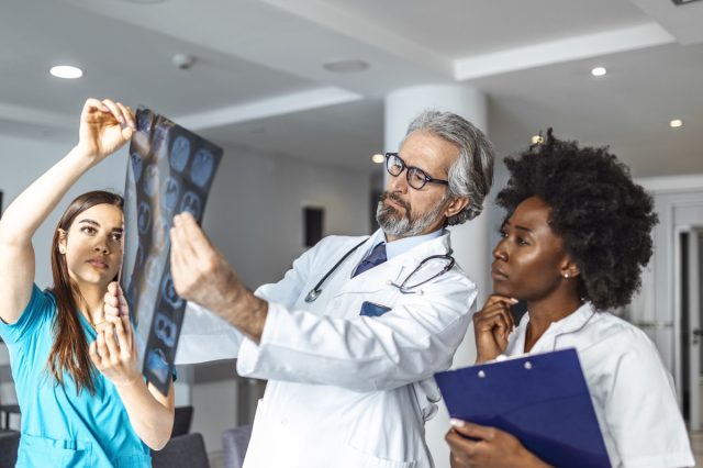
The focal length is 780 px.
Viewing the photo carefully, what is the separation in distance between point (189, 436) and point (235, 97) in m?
4.00

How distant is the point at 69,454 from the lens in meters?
1.67

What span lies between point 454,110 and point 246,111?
2.07m

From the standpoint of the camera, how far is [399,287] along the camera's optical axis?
1.57m

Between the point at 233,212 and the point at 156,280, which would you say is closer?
the point at 156,280

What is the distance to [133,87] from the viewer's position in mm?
5781

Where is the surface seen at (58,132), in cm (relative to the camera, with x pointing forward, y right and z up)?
(708, -267, 93)

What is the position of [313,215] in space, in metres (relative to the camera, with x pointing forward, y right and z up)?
(8.70, -0.43, 0.20)

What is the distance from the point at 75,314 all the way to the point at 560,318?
3.59 feet

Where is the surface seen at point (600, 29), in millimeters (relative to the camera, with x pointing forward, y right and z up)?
(4387, 1407, 1159)

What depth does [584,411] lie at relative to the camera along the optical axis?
1243 mm

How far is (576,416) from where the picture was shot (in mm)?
1256

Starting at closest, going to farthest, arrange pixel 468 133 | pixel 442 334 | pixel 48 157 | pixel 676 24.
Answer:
pixel 442 334
pixel 468 133
pixel 676 24
pixel 48 157

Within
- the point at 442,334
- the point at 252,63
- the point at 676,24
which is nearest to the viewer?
the point at 442,334

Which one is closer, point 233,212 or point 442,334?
point 442,334

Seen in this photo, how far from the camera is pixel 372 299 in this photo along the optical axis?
1.61 meters

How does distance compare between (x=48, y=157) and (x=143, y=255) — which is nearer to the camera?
(x=143, y=255)

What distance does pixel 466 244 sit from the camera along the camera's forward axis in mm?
5223

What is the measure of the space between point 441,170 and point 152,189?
2.46 feet

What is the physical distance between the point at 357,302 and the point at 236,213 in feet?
20.6

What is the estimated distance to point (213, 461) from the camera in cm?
610

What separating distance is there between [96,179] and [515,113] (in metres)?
4.03

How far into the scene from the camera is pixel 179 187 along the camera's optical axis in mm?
1102
